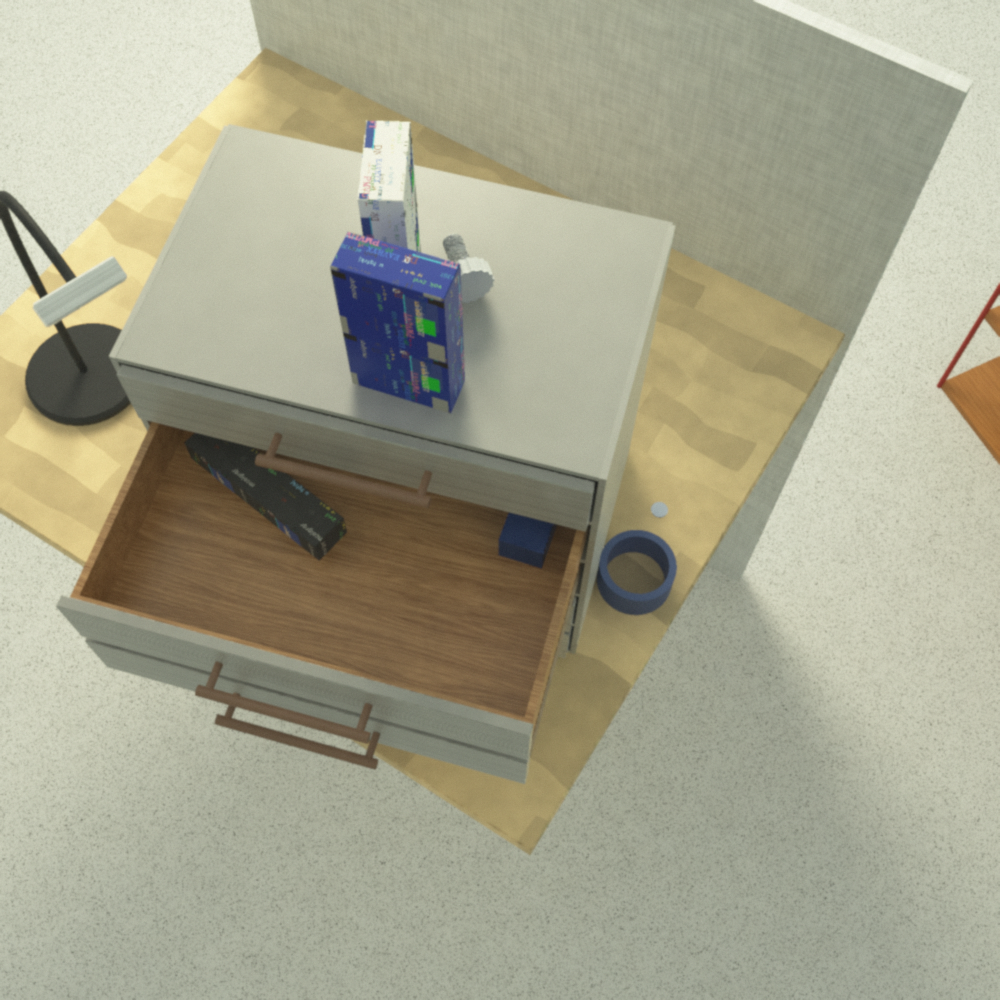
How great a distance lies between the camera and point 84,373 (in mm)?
1646

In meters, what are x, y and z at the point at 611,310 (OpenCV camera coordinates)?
(0.105, -0.179, 1.159)

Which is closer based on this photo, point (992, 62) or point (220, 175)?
point (220, 175)

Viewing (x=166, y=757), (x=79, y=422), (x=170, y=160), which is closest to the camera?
(x=79, y=422)

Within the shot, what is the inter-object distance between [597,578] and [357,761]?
0.446 metres

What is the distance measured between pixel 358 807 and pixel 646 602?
1020 mm

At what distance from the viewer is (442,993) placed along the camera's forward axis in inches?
84.26

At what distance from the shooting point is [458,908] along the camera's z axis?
7.229 ft

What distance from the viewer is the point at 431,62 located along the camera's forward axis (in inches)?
68.46

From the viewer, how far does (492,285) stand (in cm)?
115.0

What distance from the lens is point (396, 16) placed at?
1703mm

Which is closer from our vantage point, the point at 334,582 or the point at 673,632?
the point at 334,582

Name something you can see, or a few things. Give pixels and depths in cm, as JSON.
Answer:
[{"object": "bolt", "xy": [471, 269], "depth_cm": 112.1}]

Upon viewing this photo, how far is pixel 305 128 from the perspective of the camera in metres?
1.863

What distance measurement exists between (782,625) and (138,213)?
4.718 ft

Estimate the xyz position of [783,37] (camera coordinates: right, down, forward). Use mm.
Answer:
(315, -515, 1365)

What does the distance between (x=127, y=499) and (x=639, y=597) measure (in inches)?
23.98

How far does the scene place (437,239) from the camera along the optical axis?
1.195 m
